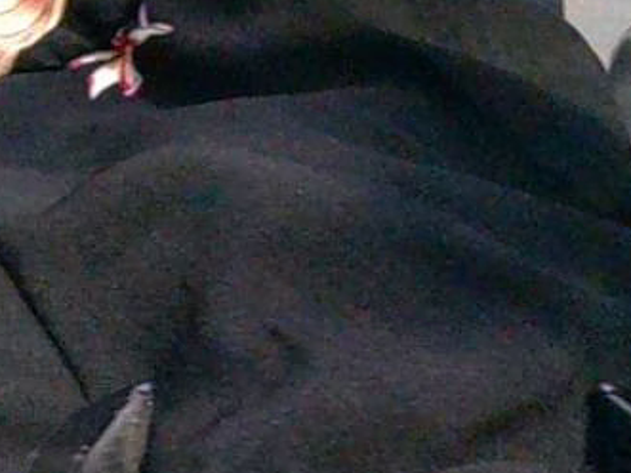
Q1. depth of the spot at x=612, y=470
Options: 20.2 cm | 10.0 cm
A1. 10.0 cm

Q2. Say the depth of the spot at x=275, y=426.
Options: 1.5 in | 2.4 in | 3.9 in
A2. 3.9 in

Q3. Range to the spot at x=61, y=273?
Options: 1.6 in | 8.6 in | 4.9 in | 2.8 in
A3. 4.9 in

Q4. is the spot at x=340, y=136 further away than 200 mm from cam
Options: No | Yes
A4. No

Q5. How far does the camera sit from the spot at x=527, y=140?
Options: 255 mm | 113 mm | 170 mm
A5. 170 mm

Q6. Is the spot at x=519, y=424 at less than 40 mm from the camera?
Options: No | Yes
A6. No

